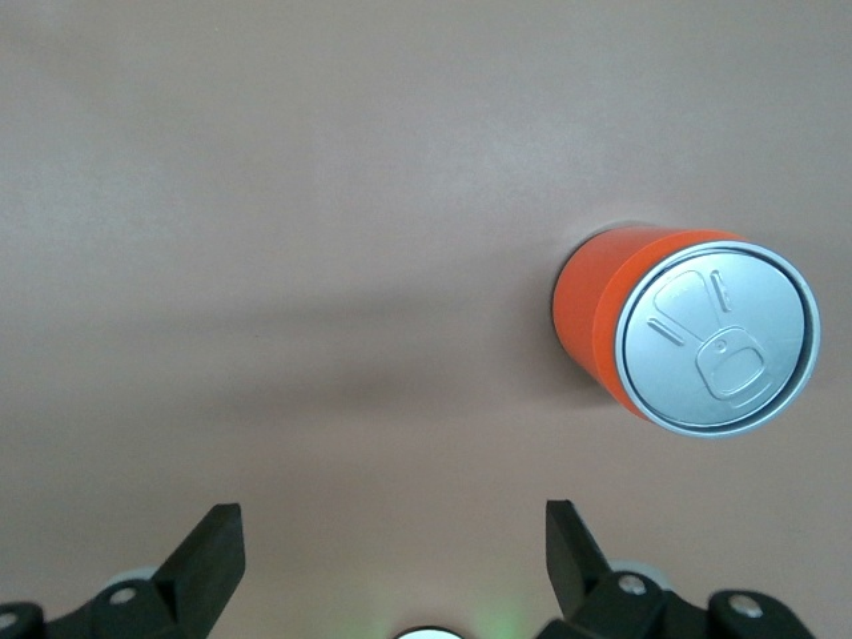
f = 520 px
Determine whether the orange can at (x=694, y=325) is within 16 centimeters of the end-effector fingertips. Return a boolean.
False
